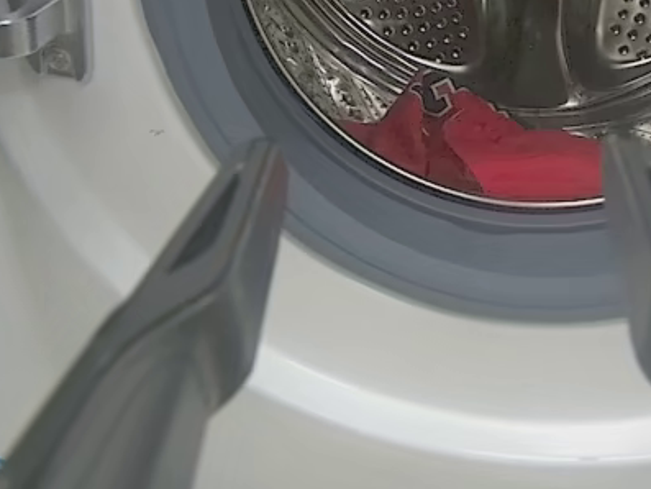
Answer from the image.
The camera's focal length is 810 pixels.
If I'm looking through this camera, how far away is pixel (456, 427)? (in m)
0.450 meters
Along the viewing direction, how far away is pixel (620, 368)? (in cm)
41.5 centimeters
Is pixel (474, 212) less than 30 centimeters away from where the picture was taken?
Nope
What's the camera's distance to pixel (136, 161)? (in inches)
15.8 inches
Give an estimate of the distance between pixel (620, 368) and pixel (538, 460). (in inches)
2.6 inches
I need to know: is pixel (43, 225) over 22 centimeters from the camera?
Yep
